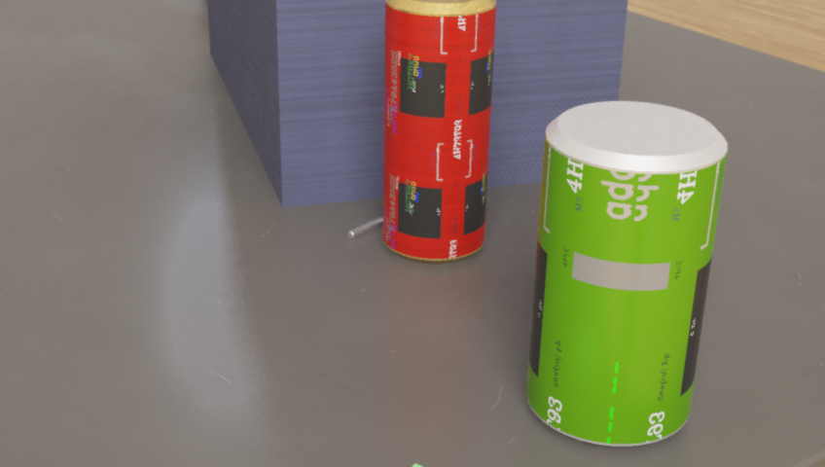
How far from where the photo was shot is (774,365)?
1.699ft

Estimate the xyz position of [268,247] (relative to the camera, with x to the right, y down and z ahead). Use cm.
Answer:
(-7.5, 0.7, 61.3)

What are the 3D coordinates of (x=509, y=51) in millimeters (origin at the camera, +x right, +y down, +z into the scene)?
(54, -102, 658)

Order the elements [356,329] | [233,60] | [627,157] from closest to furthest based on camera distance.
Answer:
[627,157]
[356,329]
[233,60]

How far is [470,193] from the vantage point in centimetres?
58.5

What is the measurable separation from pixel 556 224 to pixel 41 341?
241 mm

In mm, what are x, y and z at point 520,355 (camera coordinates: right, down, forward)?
(47, 54, 521)

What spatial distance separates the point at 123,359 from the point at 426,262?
0.163 metres

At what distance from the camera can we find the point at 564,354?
0.447m

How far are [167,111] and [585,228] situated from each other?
0.447 metres

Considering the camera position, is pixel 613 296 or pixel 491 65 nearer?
pixel 613 296

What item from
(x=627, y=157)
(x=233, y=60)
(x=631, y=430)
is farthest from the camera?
(x=233, y=60)

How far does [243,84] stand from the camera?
757 mm

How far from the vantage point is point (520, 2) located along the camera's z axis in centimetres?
64.8

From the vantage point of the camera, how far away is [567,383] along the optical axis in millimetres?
451

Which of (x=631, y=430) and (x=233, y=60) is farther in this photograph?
(x=233, y=60)

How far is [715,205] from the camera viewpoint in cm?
42.8

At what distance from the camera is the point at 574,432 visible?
0.457 meters

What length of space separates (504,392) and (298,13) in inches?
9.40

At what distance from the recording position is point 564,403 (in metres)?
0.455

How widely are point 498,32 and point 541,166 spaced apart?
0.089 meters

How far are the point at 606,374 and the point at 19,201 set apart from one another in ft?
1.215
